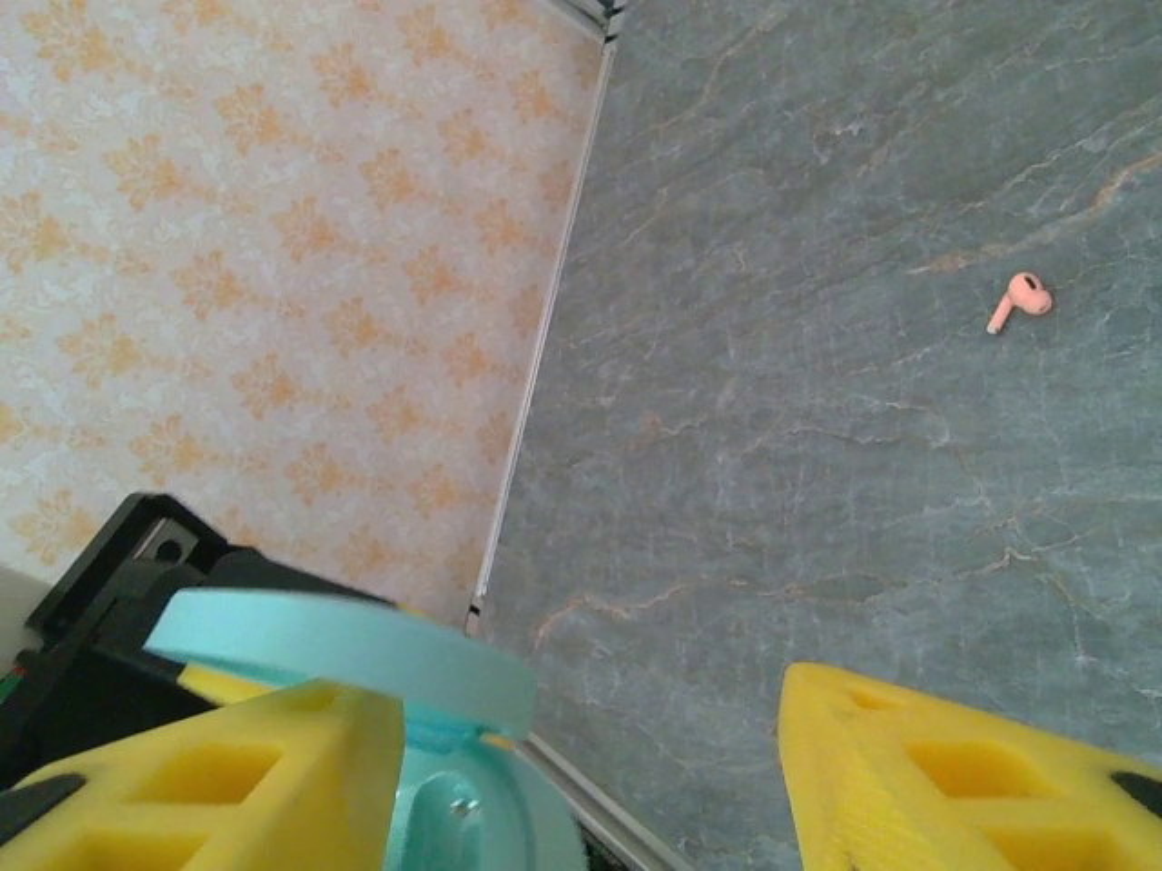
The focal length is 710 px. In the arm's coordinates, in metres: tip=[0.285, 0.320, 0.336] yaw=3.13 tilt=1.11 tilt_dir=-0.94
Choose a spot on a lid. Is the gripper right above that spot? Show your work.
Lid: pixel (347, 655)
Going straight down, the gripper lands at: (591, 696)
Gap right in the image ~ 0.000 m
Gap up in the image ~ 0.004 m
Image right, in the arm's axes = (cos(yaw), sin(yaw)) = (cos(3.13), sin(3.13)) = (-1.000, 0.012)
Image up, in the arm's axes = (-sin(yaw), cos(yaw)) = (-0.012, -1.000)
Move = gap right * image right + gap up * image up = 0.000 * (-1.000, 0.012) + 0.004 * (-0.012, -1.000) = (0.000, -0.004) m
New position = tip + move = (0.285, 0.320) + (0.000, -0.004) = (0.285, 0.316) m
Length of the move = sqrt(0.000**2 + (-0.004)**2) = 0.004 m
Lined up (within 0.02 m)? 0.004 < 0.02, so yes
